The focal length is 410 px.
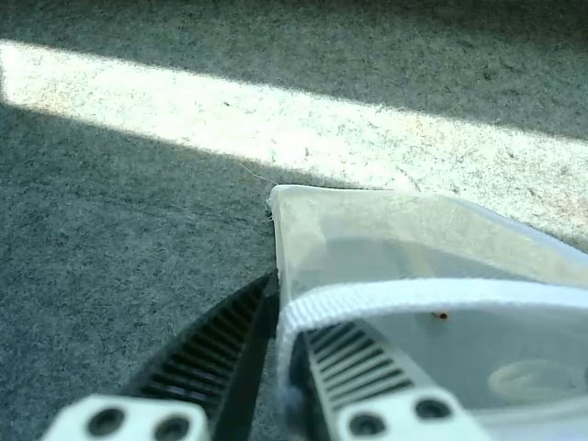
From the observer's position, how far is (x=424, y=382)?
85mm

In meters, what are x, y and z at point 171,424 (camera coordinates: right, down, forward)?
(-0.021, 0.036, 0.073)

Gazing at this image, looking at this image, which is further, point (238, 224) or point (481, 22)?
point (481, 22)

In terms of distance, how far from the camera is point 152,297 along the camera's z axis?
0.27 metres

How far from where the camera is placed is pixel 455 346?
24.6 cm

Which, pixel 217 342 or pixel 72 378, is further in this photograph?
pixel 72 378

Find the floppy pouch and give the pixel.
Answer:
(395, 230)

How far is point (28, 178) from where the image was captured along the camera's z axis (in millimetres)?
297

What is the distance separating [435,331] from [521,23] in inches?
10.46

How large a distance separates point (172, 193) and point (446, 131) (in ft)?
0.68

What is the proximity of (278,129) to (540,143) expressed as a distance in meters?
0.20

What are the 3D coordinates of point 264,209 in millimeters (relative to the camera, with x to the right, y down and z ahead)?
(-20, -7, 292)

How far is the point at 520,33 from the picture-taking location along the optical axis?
13.30 inches

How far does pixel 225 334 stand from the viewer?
104 millimetres

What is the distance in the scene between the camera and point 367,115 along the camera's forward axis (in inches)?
12.37

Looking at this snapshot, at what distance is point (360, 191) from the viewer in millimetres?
295

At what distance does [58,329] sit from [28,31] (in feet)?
0.79
